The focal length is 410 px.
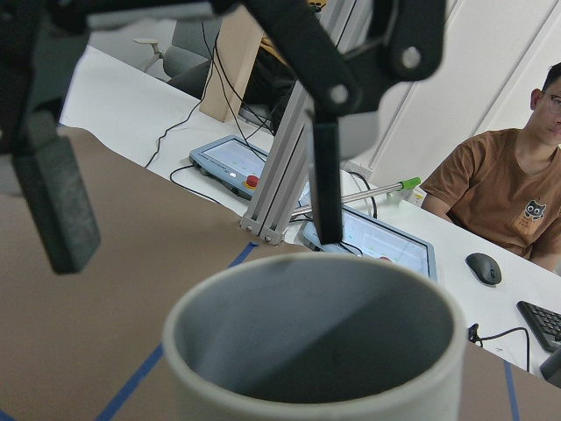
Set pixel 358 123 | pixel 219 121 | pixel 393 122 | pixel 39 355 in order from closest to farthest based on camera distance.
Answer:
pixel 358 123
pixel 39 355
pixel 219 121
pixel 393 122

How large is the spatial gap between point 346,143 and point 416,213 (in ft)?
3.736

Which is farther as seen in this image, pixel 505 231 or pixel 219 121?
pixel 505 231

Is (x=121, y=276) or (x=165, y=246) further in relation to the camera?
(x=165, y=246)

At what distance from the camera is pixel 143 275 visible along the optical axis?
1.560 feet

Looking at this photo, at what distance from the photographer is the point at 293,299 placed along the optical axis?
151mm

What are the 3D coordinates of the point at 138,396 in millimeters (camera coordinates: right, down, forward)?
(-125, 165, 356)

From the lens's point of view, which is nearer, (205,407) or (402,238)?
(205,407)

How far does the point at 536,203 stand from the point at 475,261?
1.688ft

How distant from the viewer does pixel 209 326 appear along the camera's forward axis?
13.4 cm

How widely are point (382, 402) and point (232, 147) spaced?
992 millimetres

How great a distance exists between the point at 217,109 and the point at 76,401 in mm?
1031

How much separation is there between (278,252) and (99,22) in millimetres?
513

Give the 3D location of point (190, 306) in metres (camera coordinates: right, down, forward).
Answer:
(-0.029, 0.031, 0.128)

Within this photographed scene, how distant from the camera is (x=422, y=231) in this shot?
1105 millimetres

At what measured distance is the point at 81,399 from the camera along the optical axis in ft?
1.104

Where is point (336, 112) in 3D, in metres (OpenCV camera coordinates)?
(0.016, -0.028, 0.117)

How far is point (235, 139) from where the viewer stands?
111.0cm

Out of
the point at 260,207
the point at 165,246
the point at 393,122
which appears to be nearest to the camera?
the point at 165,246

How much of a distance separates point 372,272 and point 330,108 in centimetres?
6.1

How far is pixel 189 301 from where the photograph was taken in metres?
0.128

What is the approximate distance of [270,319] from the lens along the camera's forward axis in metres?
0.150

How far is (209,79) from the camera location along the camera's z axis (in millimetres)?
1225
